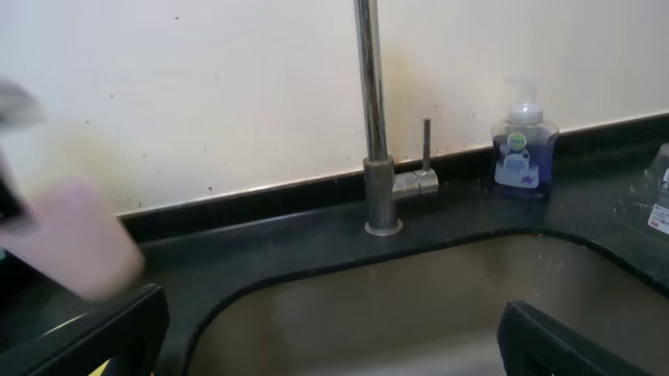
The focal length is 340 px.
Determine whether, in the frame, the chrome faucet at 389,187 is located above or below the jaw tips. Above
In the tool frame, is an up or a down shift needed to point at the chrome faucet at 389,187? down
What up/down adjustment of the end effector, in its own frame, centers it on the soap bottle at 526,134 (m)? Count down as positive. 0.071
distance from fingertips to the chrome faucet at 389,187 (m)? 0.329
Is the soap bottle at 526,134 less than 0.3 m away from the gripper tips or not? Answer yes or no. No
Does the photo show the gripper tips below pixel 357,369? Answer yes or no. No
